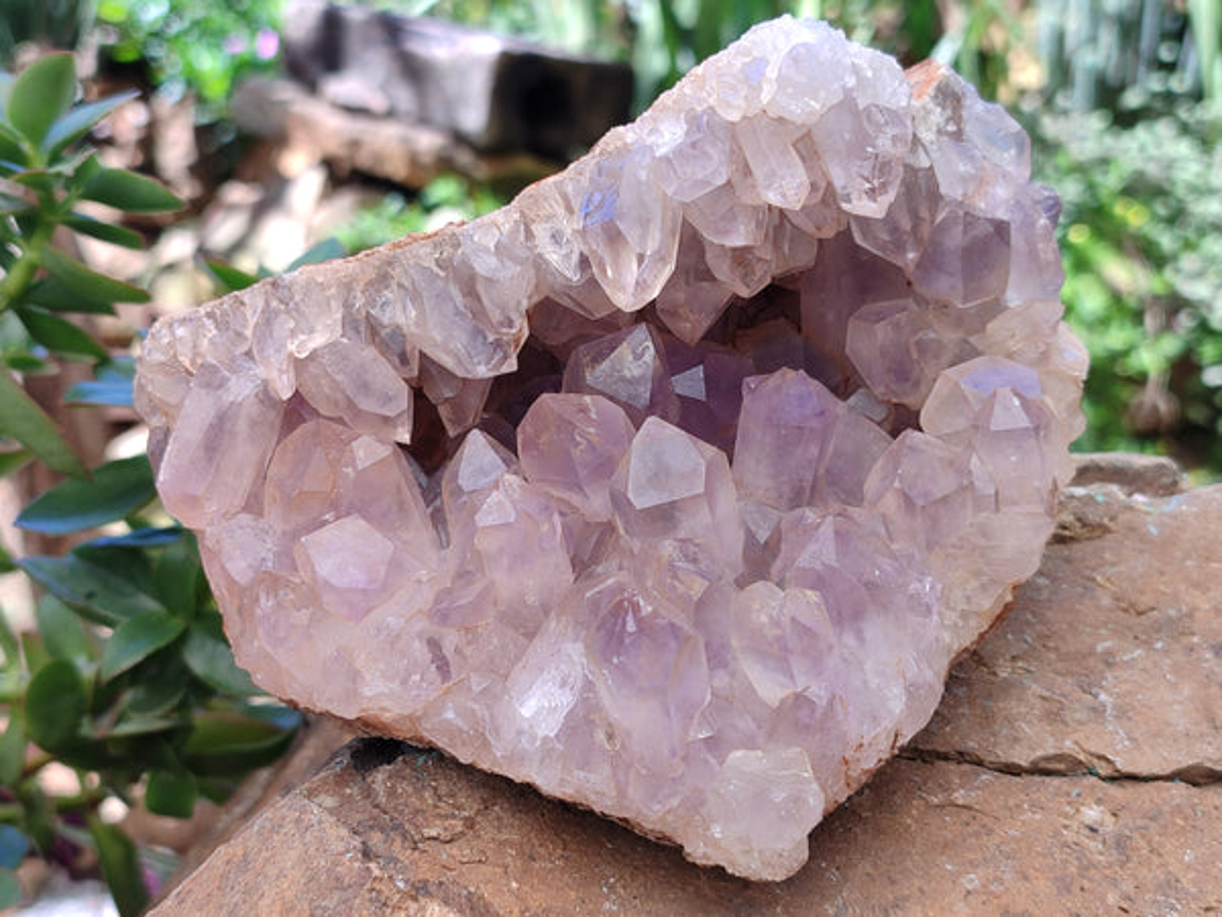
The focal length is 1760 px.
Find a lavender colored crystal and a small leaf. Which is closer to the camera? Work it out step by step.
Lavender colored crystal: at (650, 451), depth ~ 27.5 cm
Small leaf: at (88, 587), depth ~ 36.3 cm
Depths: 27.5 < 36.3
Answer: lavender colored crystal
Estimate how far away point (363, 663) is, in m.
0.278
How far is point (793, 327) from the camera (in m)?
0.328
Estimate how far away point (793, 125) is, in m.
0.275
